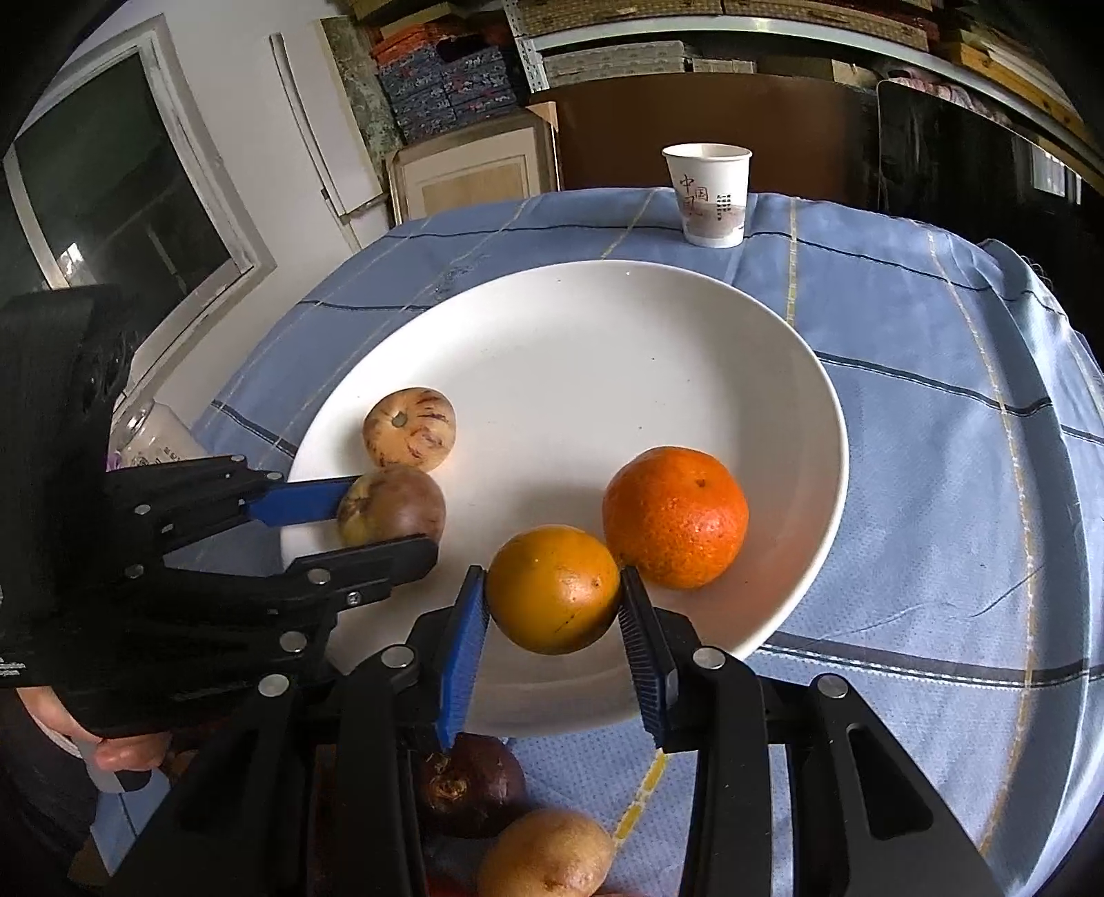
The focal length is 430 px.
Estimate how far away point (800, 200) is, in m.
0.323
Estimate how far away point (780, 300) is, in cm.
24.0
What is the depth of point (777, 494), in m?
0.143
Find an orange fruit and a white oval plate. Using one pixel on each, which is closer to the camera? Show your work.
Orange fruit: at (673, 509), depth ≈ 11.7 cm
White oval plate: at (573, 368), depth ≈ 22.9 cm
Comparison: 11.7 < 22.9
Answer: orange fruit
